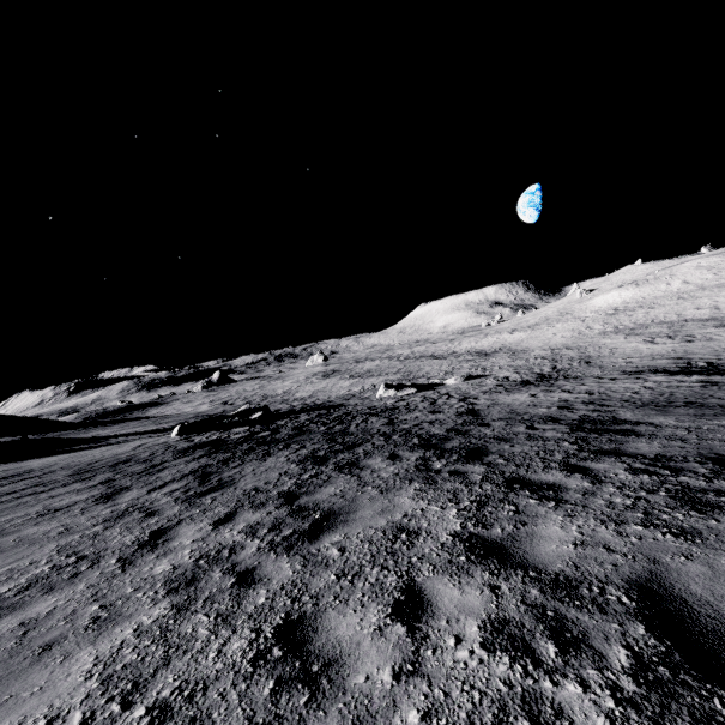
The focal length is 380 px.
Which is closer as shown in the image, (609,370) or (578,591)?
(578,591)

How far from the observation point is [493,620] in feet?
9.84

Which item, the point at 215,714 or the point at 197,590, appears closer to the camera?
the point at 215,714

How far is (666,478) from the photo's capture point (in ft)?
16.9

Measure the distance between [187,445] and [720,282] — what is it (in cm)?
6736

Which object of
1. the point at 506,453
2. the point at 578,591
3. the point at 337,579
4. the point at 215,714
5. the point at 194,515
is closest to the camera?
the point at 215,714

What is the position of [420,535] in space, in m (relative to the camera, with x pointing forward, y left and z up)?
(4.73, -0.71, -2.13)

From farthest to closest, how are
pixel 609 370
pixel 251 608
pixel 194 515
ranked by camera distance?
pixel 609 370, pixel 194 515, pixel 251 608

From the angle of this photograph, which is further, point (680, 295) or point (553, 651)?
point (680, 295)

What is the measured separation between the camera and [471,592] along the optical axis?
3.40 meters

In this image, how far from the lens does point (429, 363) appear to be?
58.8 meters

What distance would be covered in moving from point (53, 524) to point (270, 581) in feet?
20.5

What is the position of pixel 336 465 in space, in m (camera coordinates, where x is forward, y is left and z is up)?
(9.16, 0.62, -2.47)

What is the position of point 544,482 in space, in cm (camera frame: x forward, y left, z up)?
(580, -277, -183)

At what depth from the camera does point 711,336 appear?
32.2m

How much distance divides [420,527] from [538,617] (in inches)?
82.8

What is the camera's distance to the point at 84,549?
6.04 m

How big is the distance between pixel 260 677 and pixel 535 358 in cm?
4246

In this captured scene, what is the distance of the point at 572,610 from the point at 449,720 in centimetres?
132

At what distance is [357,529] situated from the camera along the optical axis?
5.24 metres

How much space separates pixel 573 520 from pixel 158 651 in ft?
14.2

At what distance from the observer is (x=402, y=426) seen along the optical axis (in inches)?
558

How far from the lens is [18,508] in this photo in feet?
31.2
